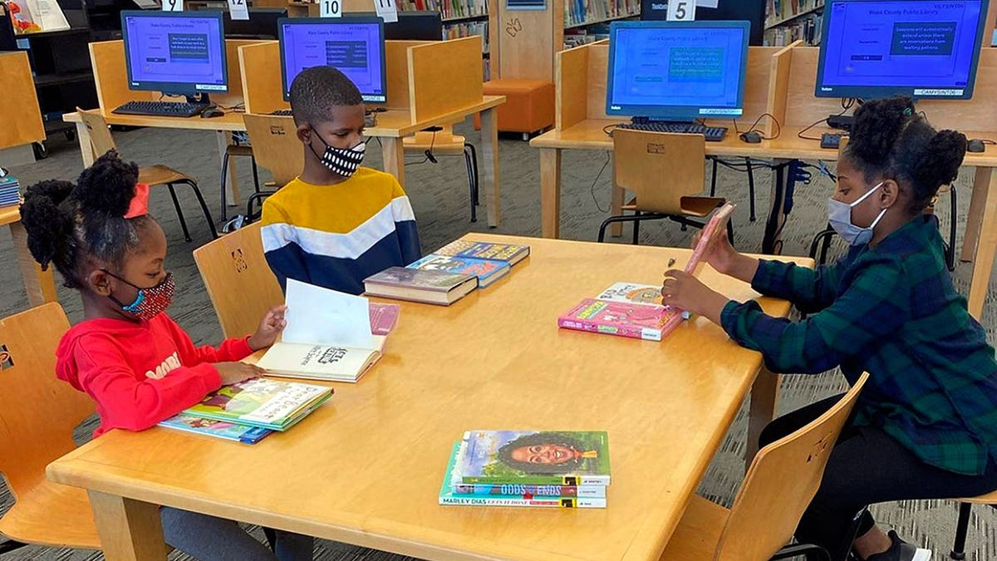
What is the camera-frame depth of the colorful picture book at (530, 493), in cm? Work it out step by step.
Edges: (441, 484), (607, 487)
Real span parallel to the image plane ≈ 19.3 cm
Span in the image = √((607 − 441)² + (487 − 484)²) = 166 px
Focal length ≈ 860 px
Distance from the camera = focal length × real span ÷ span in the image = 860 × 19.3 ÷ 166 = 100.0 cm
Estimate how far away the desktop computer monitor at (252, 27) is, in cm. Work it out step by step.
Edges: (222, 14), (287, 16)
Real span parallel to the image plane ≈ 38.2 cm
Span in the image = √((287 − 222)² + (16 − 14)²) = 65 px
Distance from the camera = focal length × real span ÷ span in the image = 860 × 38.2 ÷ 65 = 505.4 cm
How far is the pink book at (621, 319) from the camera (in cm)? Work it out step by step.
Edges: (563, 314), (677, 326)
Real span parallel to the image plane ≈ 20.3 cm
Span in the image = √((677 − 563)² + (326 − 314)²) = 115 px
Distance from the camera = focal length × real span ÷ span in the image = 860 × 20.3 ÷ 115 = 151.8 cm
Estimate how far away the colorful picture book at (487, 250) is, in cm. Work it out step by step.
Edges: (445, 245), (527, 256)
Real span parallel to the image plane ≈ 19.0 cm
Span in the image = √((527 − 445)² + (256 − 245)²) = 83 px
Distance from the camera = focal length × real span ÷ span in the image = 860 × 19.0 ÷ 83 = 196.9 cm
